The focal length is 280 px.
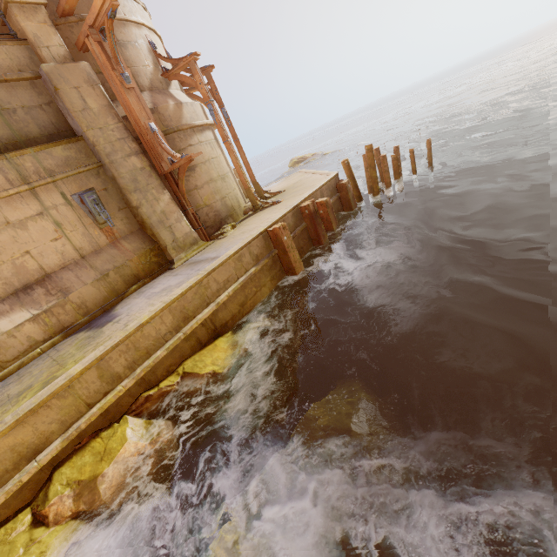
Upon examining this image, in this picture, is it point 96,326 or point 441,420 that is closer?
point 441,420

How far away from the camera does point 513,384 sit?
13.2 feet

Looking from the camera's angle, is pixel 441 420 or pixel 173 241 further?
pixel 173 241

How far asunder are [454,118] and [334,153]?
1221 centimetres

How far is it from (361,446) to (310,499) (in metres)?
0.86

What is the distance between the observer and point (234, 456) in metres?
4.81

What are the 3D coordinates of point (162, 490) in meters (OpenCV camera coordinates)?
(-1.88, 3.43, 4.50)

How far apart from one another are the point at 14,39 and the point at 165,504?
986 cm

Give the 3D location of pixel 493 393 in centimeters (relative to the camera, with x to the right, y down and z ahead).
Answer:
(311, 167, 403)

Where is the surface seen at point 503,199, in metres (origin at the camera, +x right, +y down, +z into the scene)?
(7.13, -2.49, 8.82)

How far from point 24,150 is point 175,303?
4779mm

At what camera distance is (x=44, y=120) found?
257 inches

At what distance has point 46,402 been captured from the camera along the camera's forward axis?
408 centimetres

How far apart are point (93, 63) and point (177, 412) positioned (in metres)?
8.93

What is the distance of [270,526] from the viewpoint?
3199mm

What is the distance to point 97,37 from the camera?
21.3ft

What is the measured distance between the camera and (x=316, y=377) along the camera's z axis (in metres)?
5.61

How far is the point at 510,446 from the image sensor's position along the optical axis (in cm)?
343

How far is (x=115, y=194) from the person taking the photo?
24.3ft

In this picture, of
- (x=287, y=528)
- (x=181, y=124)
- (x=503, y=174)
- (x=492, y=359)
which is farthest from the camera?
(x=503, y=174)

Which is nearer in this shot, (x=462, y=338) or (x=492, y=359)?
(x=492, y=359)

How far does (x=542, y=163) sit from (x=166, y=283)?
13290 mm

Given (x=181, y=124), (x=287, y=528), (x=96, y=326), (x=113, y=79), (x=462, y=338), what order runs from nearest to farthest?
(x=287, y=528) → (x=462, y=338) → (x=96, y=326) → (x=113, y=79) → (x=181, y=124)
